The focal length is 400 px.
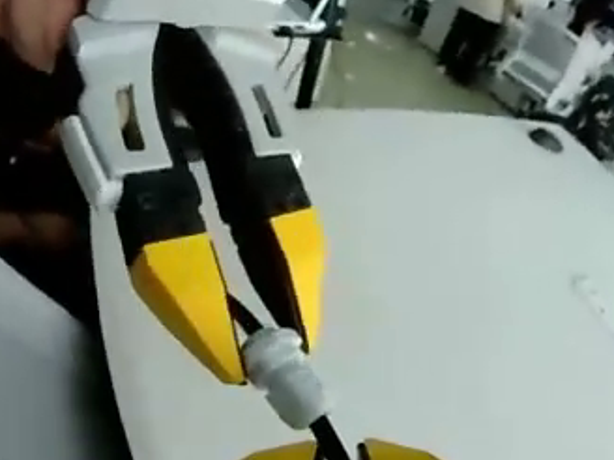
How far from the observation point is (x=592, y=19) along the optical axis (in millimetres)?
2320

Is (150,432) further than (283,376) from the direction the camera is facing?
Yes

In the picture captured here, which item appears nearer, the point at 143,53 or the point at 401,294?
the point at 143,53

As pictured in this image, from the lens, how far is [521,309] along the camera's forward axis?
16.65 inches

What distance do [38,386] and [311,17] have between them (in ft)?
1.834

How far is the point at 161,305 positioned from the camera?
0.112m

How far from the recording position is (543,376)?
356 mm

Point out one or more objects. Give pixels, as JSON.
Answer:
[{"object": "black cable", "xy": [326, 434]}]

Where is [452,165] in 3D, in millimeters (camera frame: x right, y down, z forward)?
(240, -110, 623)

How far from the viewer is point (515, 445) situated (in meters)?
0.294

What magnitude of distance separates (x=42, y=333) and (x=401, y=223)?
0.416 m

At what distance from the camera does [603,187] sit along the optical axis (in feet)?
2.541

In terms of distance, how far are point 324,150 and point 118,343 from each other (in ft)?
1.266

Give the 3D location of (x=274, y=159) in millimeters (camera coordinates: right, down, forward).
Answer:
(-12, -26, 145)

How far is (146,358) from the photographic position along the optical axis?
29.7cm

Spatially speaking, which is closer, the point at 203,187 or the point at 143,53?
the point at 143,53

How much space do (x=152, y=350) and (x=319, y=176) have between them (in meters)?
0.309

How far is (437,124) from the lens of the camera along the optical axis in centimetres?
73.1
